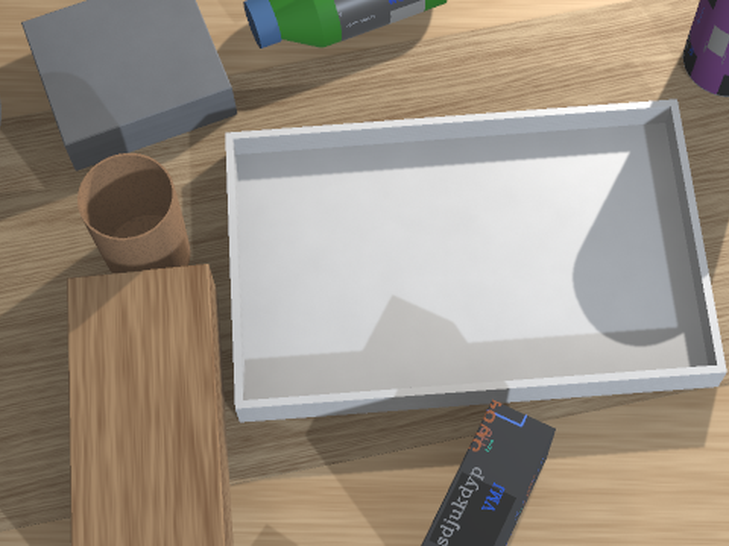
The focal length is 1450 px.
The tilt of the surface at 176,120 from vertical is 0 deg.
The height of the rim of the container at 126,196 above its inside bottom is 71 mm.
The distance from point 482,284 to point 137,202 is 203 mm.
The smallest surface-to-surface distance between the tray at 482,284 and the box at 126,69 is 22 mm.
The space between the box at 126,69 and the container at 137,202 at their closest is 44 mm.
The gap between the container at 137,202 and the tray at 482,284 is 24 mm.
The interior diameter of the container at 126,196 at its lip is 50 mm.
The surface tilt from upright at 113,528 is 90 deg.
